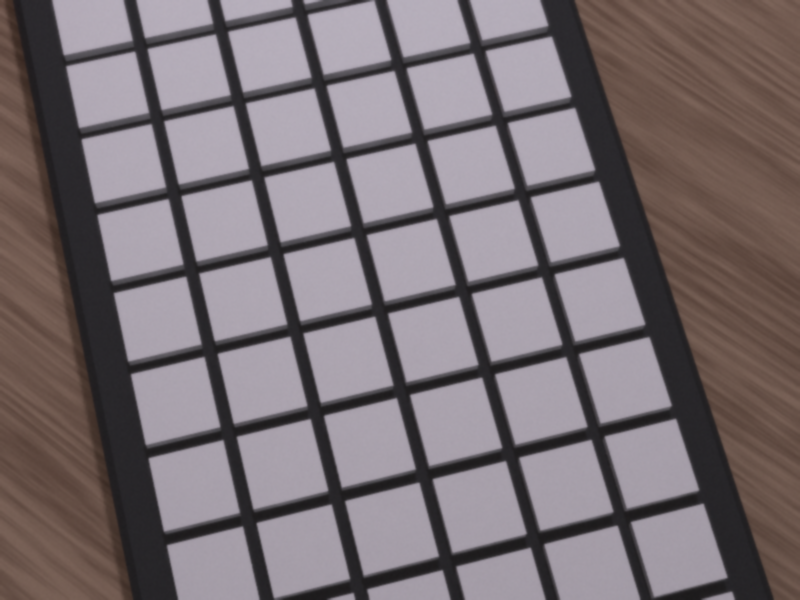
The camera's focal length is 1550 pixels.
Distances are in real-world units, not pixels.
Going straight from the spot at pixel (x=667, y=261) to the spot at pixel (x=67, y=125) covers 5.6 inches.
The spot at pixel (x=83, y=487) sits 13.5 inches from the camera.
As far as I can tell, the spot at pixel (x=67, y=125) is 14.0 inches from the camera.
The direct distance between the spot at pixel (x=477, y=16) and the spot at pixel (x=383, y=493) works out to 4.6 inches.
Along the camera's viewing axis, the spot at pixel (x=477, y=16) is 14.3 inches out.
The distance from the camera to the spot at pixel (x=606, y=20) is 15.1 inches.
